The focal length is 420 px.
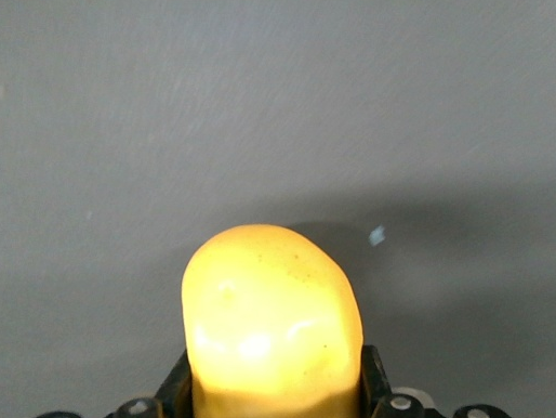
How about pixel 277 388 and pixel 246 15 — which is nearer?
pixel 277 388

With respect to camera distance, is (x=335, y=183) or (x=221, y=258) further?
(x=335, y=183)

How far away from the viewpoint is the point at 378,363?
13.9 cm

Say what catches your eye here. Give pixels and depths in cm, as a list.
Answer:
- potato (267, 310): 12.5 cm

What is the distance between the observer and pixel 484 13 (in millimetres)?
165

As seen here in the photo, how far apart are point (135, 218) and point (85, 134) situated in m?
0.041

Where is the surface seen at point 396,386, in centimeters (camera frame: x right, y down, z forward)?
(5.5, 8.2, 18.7)

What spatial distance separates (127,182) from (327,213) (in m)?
0.088

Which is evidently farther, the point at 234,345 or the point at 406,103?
the point at 406,103

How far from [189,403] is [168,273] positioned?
0.068 meters

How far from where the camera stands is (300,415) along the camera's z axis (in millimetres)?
123

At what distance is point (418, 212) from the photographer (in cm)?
17.7

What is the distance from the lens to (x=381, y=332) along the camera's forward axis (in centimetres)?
18.5

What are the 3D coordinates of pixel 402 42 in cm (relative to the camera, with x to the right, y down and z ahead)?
(5.1, -6.7, 16.9)

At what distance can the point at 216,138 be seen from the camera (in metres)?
0.181

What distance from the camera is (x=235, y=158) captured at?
181 millimetres

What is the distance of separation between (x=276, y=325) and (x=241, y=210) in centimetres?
7.0

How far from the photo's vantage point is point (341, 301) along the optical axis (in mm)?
132
